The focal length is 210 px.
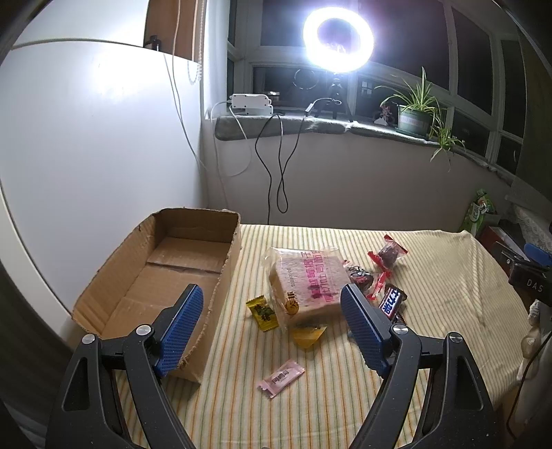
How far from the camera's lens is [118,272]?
0.250 metres

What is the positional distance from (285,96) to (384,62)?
0.774m

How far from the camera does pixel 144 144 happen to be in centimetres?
34.5

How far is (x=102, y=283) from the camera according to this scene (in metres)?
0.215

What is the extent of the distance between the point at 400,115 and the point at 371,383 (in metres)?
0.872

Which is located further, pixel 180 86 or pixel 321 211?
pixel 321 211

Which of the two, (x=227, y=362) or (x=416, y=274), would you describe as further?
(x=416, y=274)

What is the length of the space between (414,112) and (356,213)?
18.38 inches

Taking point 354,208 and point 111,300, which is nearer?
point 111,300

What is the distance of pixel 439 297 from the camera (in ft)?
0.852

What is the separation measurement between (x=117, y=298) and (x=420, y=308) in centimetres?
45.7

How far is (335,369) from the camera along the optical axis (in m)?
0.191

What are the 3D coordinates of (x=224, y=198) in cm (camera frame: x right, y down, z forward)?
(-17.4, -11.2, 75.7)

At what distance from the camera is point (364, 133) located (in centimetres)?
59.7

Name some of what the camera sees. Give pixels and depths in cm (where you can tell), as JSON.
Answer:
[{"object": "bagged bread slice", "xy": [305, 280], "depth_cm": 23.9}, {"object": "potted plant", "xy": [414, 114], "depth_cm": 57.2}, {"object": "white power strip", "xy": [250, 104], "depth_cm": 63.5}, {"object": "ring light", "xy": [338, 38]}, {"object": "empty cardboard box", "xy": [179, 263], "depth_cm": 32.3}, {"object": "striped cloth", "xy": [431, 276], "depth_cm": 30.2}]

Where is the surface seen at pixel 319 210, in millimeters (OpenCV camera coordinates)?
(172, -67, 750)

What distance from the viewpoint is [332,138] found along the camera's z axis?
0.616 metres

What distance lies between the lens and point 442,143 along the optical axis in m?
0.475
